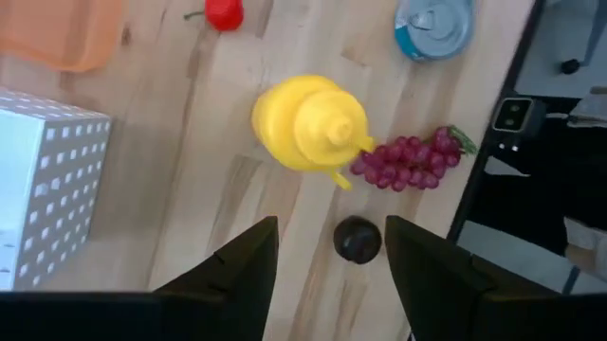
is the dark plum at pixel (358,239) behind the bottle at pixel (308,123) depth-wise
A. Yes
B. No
A. Yes
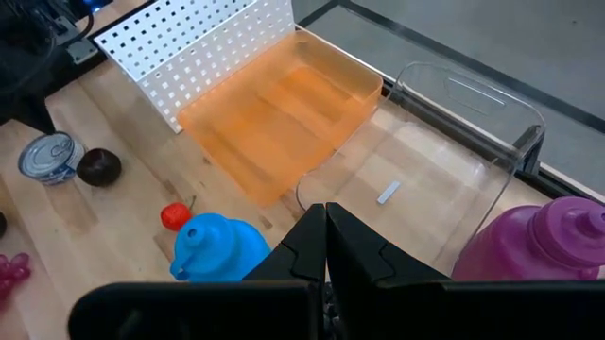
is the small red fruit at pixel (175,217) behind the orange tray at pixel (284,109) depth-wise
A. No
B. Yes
A. No
